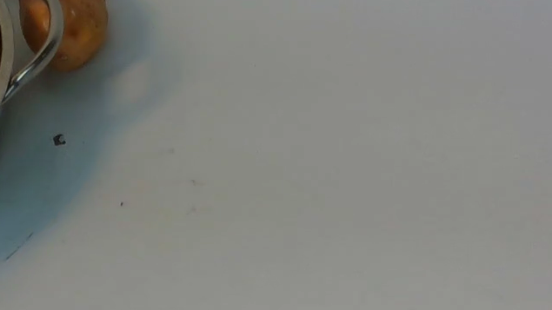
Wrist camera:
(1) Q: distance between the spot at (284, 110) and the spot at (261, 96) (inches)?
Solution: 0.8 inches
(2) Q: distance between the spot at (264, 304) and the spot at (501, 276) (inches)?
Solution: 5.5 inches
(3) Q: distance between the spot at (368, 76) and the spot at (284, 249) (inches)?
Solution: 6.0 inches
